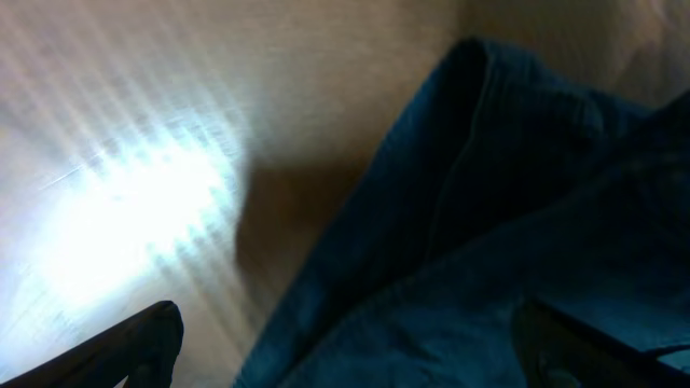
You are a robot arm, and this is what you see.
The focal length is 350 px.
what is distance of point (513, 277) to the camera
From the viewpoint of this photo, point (513, 277) is 13.0cm away.
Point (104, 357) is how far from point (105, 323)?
The 3D distance between point (105, 323) and point (104, 357) comes to 7.3cm.
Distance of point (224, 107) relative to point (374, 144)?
The direct distance between point (374, 144) and point (224, 107) works out to 5.0cm.
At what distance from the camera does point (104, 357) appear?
Along the camera's viewing axis, point (104, 357) is 6.8cm out.
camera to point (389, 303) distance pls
Point (389, 303) appears at a camera distance of 13.2cm.
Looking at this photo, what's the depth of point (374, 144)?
The distance from the camera to point (374, 144) comes out to 11.9cm.
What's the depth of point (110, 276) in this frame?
The range from the camera to point (110, 276) is 12.2cm.
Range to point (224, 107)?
Point (224, 107) appears at a camera distance of 11.1cm.
